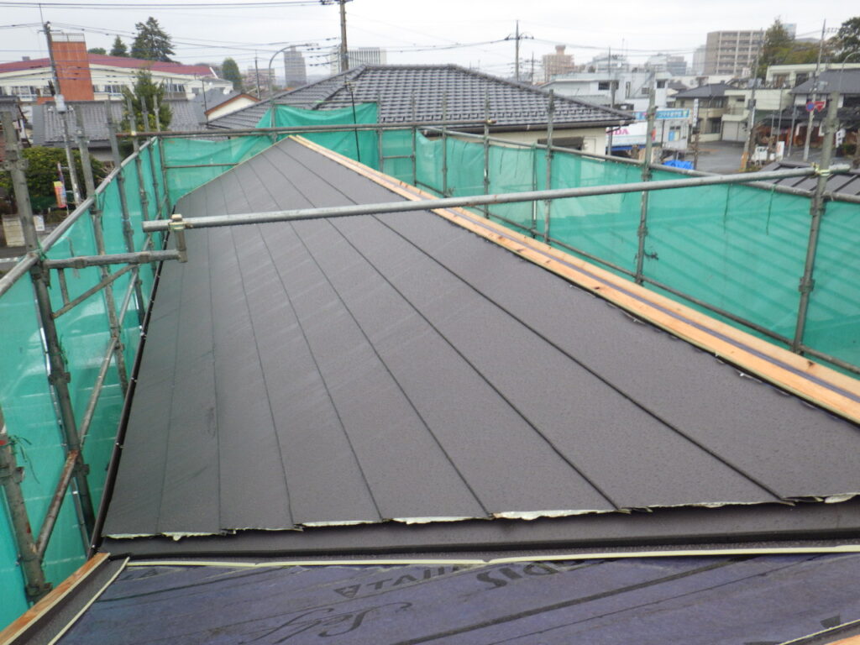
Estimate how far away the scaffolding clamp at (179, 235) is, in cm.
312.0
